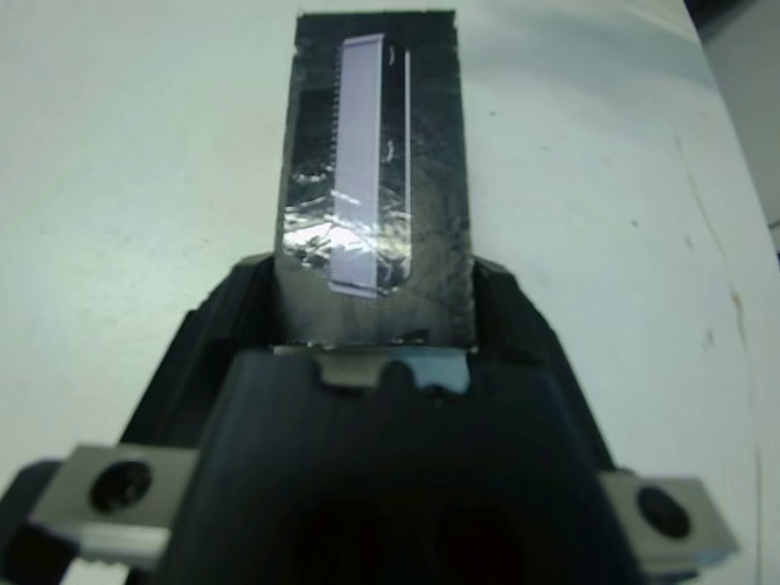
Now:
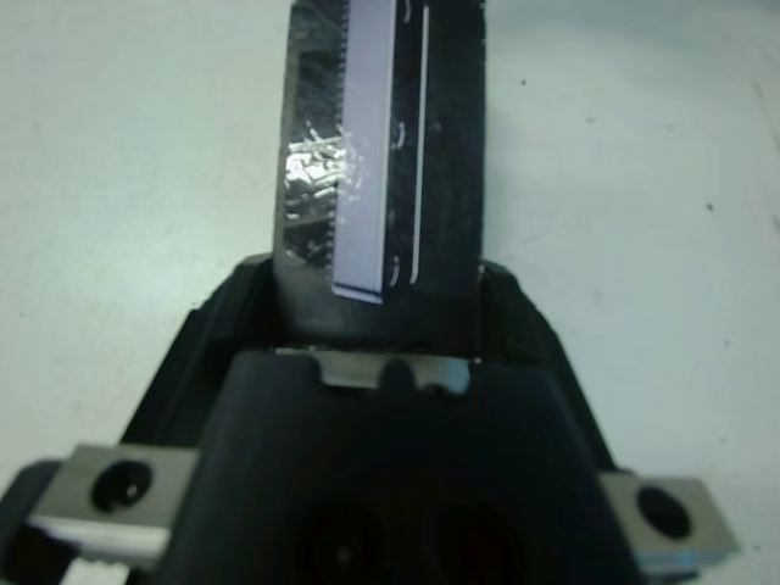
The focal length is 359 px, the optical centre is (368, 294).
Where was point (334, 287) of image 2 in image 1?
moved
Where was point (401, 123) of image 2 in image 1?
[390, 141]
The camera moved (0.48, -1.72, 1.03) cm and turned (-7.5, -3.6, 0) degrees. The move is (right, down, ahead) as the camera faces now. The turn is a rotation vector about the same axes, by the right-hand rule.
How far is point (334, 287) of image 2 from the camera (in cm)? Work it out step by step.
Match in image 1: it moved, so can't triangulate
Depth by eye ≈ 9.8 cm
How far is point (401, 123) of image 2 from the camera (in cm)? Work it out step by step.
Match in image 1: (390, 141)
Lens distortion: small
Without the rotation = (390, 141) rotated by (7.5, 3.6, 0) degrees = (415, 81)
Parallax in y = 81 − 123 = -42 px
Pixels from centre = 81 − 294 = -213 px
Depth = (focal length × move down − pixels from centre × move ahead) ÷ parallax = (359 × (-1.72) − (-213) × 1.03) ÷ (-42) = (-617.48 − (-219.39)) ÷ (-42) = -398.09 ÷ (-42) = 9.5 cm
